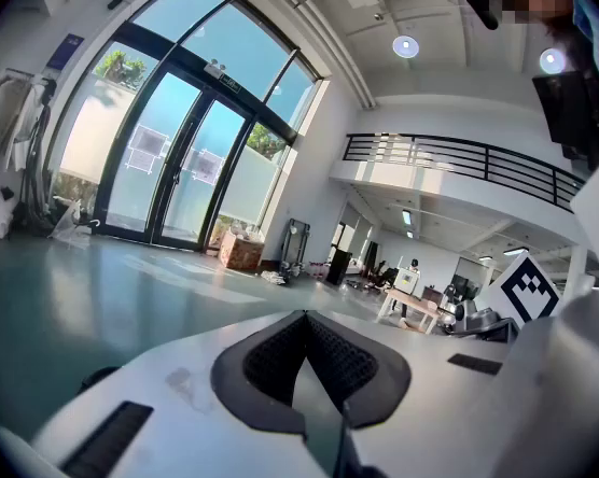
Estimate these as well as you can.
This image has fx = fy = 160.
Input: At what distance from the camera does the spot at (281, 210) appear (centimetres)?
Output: roughly 307.0 cm
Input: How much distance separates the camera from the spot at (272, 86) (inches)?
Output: roughly 86.7 in
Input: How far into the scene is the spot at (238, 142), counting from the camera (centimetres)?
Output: roughly 229.1 cm
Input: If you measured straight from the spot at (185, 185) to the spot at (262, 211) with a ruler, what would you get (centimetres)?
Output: roughly 145.1 cm
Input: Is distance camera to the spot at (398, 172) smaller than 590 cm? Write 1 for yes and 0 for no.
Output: 1
